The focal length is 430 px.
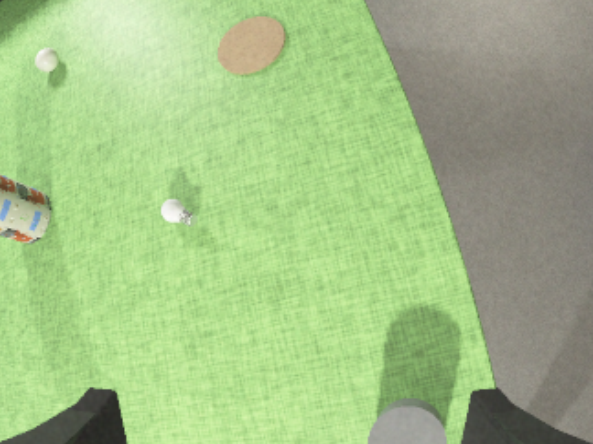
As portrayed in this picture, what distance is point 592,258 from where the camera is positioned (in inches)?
37.49

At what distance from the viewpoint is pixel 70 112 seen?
1.808 ft

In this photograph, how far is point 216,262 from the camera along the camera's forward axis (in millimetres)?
419

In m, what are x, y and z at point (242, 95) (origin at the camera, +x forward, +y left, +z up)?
(0.463, 0.060, 0.141)

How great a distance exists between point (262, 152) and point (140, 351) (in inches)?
9.65

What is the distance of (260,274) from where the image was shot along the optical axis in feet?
1.319

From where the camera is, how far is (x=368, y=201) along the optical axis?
0.390 meters

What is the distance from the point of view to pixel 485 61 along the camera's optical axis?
3.866ft

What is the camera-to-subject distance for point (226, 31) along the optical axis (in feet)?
1.636

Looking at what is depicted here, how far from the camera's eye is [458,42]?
1.220 m

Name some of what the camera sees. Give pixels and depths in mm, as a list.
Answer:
- coaster (251, 44): 475 mm
- can (4, 207): 431 mm
- bulb (178, 212): 424 mm
- ball (46, 59): 565 mm
- cylinder (407, 439): 286 mm

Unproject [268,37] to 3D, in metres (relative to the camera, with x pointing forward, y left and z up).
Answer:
(0.471, 0.033, 0.216)
